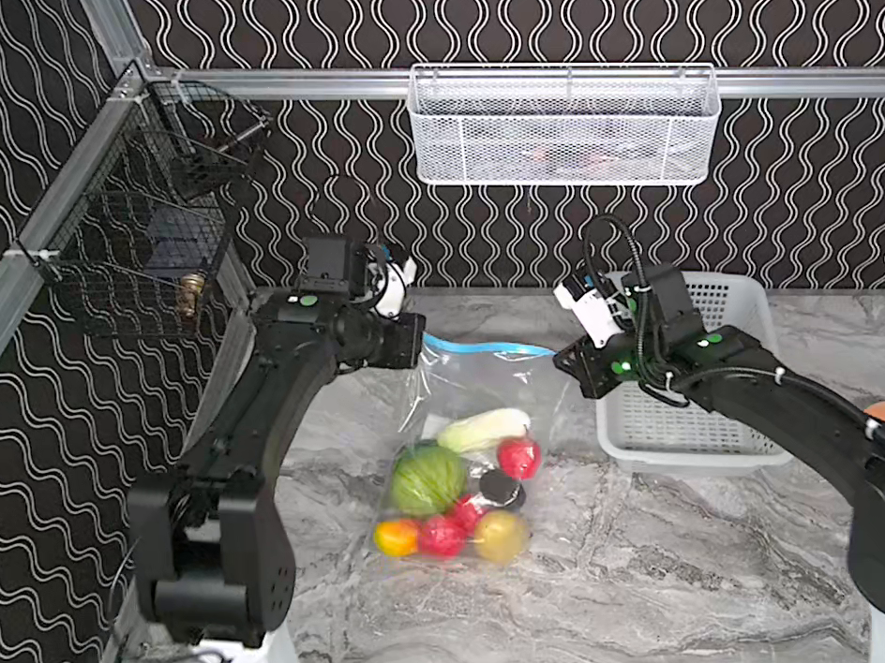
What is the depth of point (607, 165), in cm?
91.5
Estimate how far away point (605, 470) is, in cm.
100.9
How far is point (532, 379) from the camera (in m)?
0.90
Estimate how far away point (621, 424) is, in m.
1.05
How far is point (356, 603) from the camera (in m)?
0.89
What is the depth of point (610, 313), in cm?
80.7
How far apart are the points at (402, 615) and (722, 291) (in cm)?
68.2
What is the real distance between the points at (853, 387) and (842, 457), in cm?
61.2
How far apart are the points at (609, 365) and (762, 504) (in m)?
0.35
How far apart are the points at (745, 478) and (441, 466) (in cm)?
43.5
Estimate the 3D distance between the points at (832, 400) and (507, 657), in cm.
50.7
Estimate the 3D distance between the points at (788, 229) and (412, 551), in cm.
79.2
